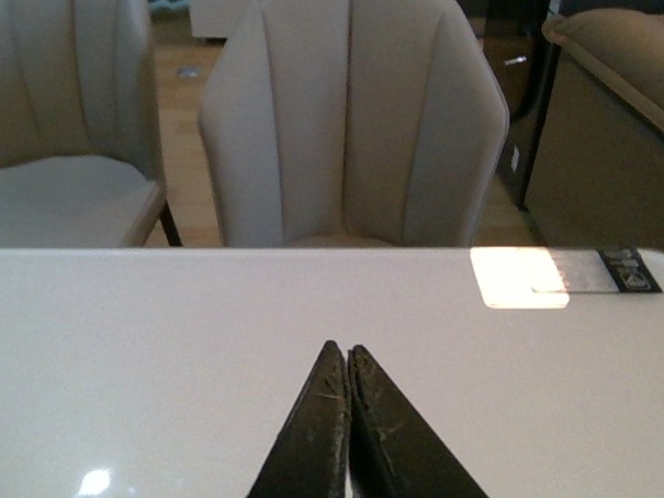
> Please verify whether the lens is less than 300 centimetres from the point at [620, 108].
yes
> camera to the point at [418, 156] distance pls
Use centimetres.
about 103.7 centimetres
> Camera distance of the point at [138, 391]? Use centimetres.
about 53.6 centimetres
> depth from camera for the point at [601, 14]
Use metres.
about 1.532 metres
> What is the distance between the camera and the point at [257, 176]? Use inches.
about 39.9 inches
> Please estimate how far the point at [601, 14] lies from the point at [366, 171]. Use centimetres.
about 88.7 centimetres
